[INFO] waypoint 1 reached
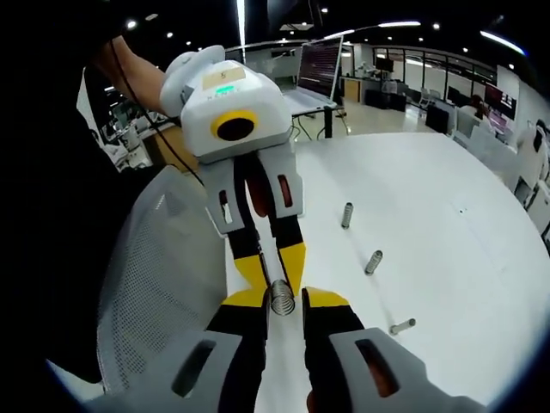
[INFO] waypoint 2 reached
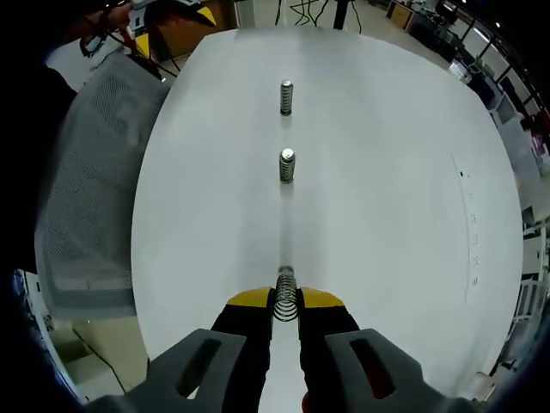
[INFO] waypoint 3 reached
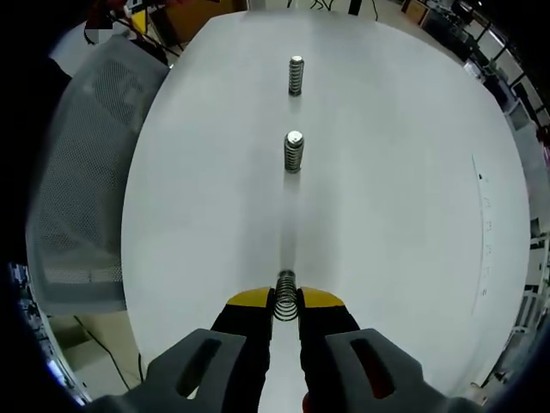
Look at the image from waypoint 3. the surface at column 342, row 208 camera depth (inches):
6.9
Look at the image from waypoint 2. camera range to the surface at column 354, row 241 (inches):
7.9
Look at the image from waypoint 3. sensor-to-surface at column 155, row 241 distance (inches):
6.9
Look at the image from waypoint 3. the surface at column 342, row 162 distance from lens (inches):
7.1
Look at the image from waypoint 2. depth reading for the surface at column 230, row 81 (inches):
10.0
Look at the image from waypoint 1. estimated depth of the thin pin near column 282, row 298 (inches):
5.0
